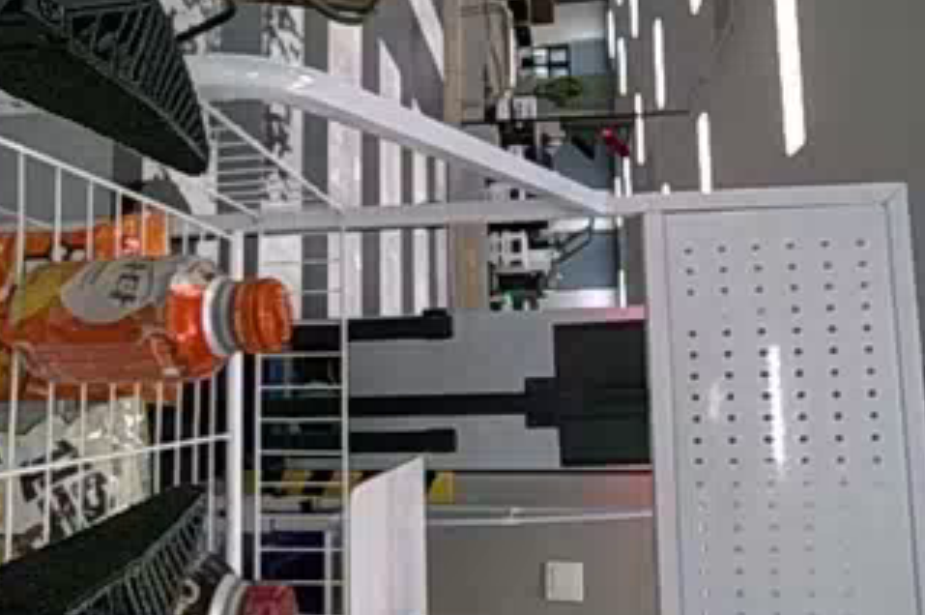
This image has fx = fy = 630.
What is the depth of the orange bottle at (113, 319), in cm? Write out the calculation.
True size ≈ 13.6 cm
Endpoints: (10, 319), (291, 319)
Size in pixels = 291 - 10 = 281 px
Depth = focal length × true size / size in pixels = 630 × 13.6 / 281 = 30.5 cm
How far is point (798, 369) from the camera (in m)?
0.46
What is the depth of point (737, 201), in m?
0.48
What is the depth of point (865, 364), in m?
0.46
